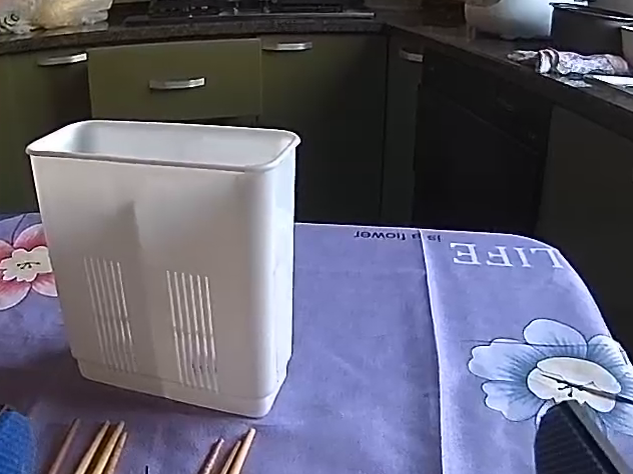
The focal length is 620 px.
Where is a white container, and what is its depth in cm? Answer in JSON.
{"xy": [167, 222], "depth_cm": 30.3}
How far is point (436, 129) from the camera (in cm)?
147.6
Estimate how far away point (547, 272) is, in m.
0.508
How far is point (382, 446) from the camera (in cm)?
33.0
